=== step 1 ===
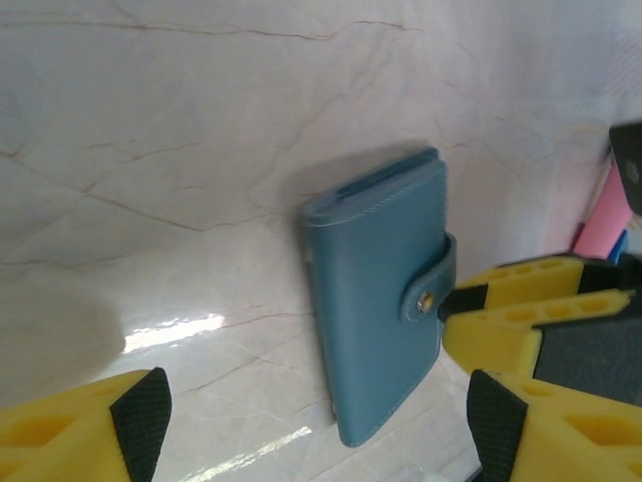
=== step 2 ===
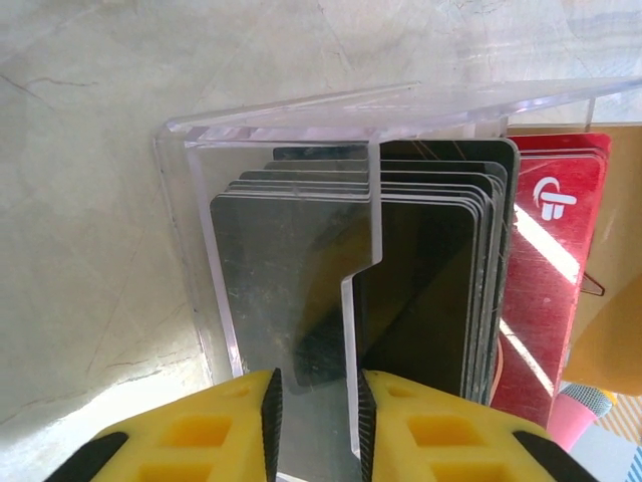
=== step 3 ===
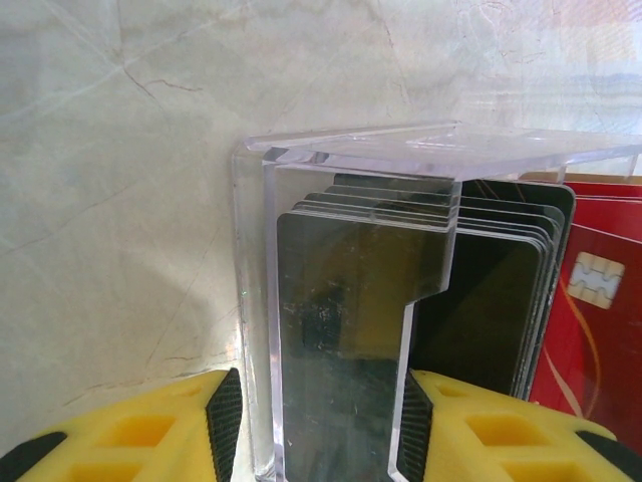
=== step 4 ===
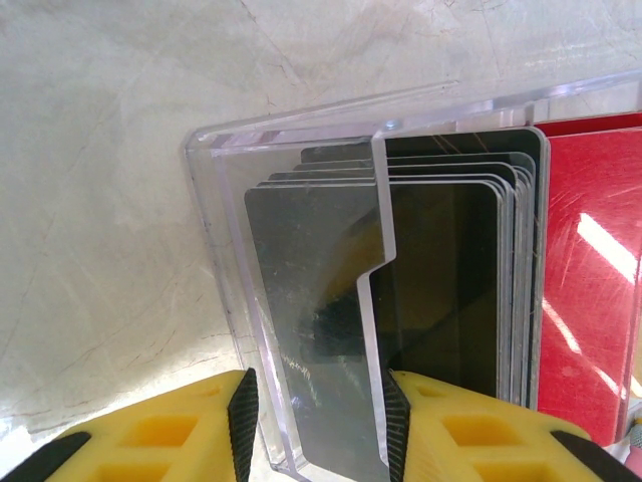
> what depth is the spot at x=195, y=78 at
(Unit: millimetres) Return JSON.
{"value_mm": 88}
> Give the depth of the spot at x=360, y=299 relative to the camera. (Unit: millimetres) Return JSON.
{"value_mm": 85}
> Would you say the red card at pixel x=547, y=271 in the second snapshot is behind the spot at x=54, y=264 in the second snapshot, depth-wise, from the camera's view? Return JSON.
{"value": true}
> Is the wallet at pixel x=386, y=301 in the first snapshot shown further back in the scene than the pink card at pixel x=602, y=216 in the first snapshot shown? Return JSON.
{"value": false}
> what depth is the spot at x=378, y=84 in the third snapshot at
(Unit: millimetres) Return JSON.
{"value_mm": 113}
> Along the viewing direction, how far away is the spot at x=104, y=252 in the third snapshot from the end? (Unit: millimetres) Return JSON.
{"value_mm": 83}
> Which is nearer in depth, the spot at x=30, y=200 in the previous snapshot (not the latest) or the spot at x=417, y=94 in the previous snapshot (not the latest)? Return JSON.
{"value": "spot at x=30, y=200 in the previous snapshot (not the latest)"}
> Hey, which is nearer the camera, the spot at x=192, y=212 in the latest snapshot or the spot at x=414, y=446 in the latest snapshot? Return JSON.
{"value": "spot at x=414, y=446 in the latest snapshot"}
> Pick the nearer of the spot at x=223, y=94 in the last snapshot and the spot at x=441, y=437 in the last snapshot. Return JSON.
{"value": "spot at x=441, y=437 in the last snapshot"}
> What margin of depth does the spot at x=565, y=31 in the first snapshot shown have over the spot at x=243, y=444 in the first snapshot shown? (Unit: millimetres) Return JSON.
{"value_mm": 108}
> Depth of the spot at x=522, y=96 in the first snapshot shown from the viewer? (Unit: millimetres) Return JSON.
{"value_mm": 225}
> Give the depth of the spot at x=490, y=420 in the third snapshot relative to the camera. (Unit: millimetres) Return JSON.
{"value_mm": 69}
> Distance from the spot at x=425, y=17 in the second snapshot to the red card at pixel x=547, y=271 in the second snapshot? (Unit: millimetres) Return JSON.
{"value_mm": 93}
